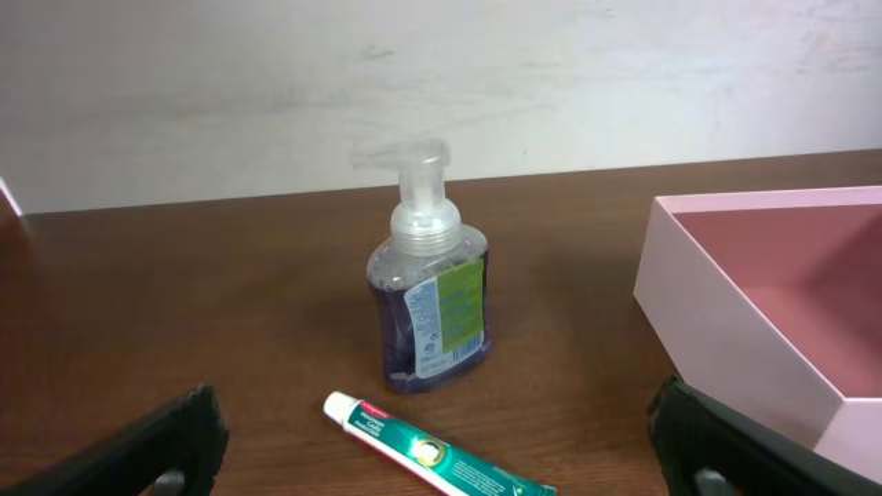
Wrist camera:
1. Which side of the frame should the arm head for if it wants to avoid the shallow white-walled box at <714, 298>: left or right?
left
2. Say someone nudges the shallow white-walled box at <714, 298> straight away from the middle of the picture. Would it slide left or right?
right
